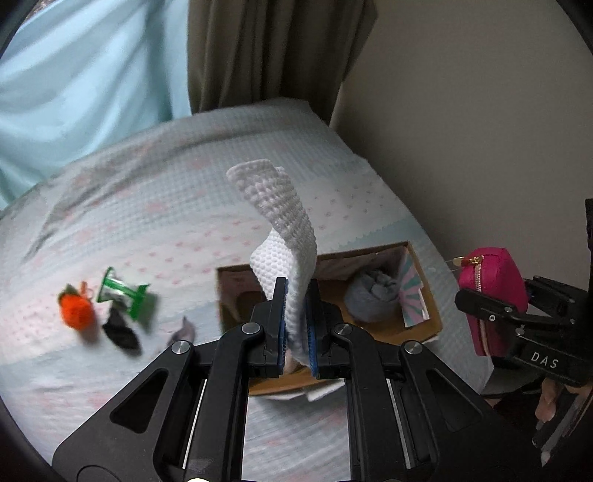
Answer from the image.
Measured point to point, the cardboard box @ column 426, row 292 and point column 415, row 294 are 25 mm apart.
Seen from the camera, the bed @ column 166, row 221 lies at a depth of 409 mm.
Point column 371, row 268 appears at a camera distance of 371 mm.
From the viewpoint of this photo, the green wrapper @ column 124, row 292 is 283 mm away.
The cardboard box @ column 426, row 292 and point column 227, row 118 differ in depth, and the closer of them is the cardboard box @ column 426, row 292.
Along the camera's viewing axis, the rolled grey cloth @ column 371, row 300 is 327 mm out.
Of point column 322, row 77 and point column 333, row 178, the more remote from the camera is point column 322, row 77.
